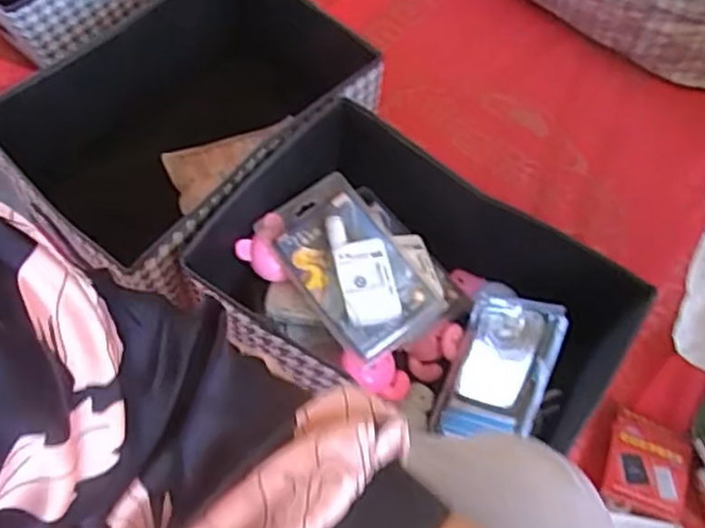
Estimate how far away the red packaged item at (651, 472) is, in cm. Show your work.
Edge pixels: (651, 420), (633, 514)
Actual size: about 10.7 cm
Size in the image = sqrt((651 - 633)^2 + (514 - 420)^2) = 96 px
Focal length: about 690 px
Distance from the camera = focal length * actual size / size in the image = 690 * 10.7 / 96 = 76.9 cm
